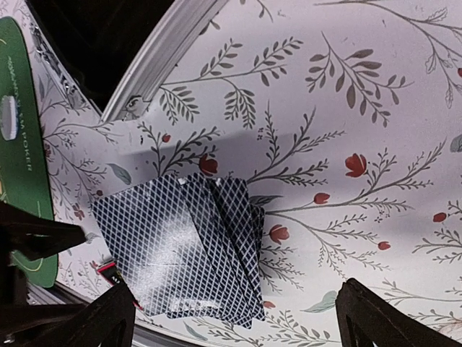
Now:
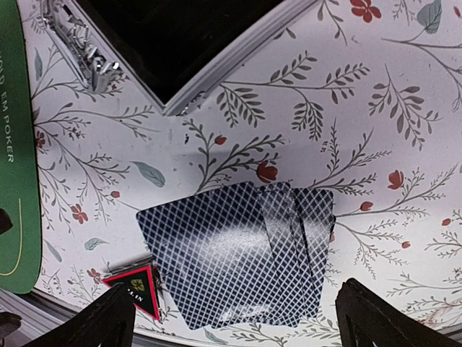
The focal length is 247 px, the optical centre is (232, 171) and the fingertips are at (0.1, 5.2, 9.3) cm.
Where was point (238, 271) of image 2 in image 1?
[178, 262]
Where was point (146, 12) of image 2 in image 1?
[97, 36]
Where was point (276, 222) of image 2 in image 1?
[200, 213]
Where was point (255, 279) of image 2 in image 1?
[194, 272]
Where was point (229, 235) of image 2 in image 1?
[164, 226]
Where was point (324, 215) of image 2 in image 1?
[243, 206]
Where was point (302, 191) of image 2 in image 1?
[219, 181]
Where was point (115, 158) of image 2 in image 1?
[96, 162]
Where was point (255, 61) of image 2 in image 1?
[186, 59]
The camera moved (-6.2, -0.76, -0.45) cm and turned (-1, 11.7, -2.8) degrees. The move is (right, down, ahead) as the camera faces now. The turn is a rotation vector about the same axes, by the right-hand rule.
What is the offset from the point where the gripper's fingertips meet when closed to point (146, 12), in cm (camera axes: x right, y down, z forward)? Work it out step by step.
Same point in image 1: (97, 36)
Lens distortion: too large to triangulate
Depth ≈ 11.3 cm
Right of the camera ≈ -4.8 cm
Down from the camera ≈ -8.9 cm
Offset = (right, down, depth) - fingertips = (-4.8, -8.9, 11.3) - (0.1, 5.2, 9.3) = (-4.9, -14.1, 2.0) cm
Between the fingers? no
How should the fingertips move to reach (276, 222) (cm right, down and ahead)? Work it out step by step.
Same point in image 1: (200, 213)
Lens distortion: small
Without the rotation = (200, 213) rotated by (1, -11.7, 2.8) degrees = (145, 208)
Shift in x = 145 - 276 = -131 px
Pixels from centre = 145 - 232 = -87 px
Depth = (focal length * move right - pixels from centre * move ahead) / shift = (247 * (-6.2) - (-87) * (-0.45)) / (-131) = (-1531.4 - 39.15) / (-131) = -1570.55 / (-131) = 12.0 cm
Right of the camera = (x - centre x) * depth / focal length = (276 - 232) * 12.0 / 247 = 2.1 cm
Down from the camera = (y - centre y) * depth / focal length = (222 - 171) * 12.0 / 247 = 2.5 cm
Offset = (right, down, depth) - fingertips = (2.1, 2.5, 12.0) - (0.1, 5.2, 9.3) = (2.0, -2.7, 2.7) cm
Between the fingers? no
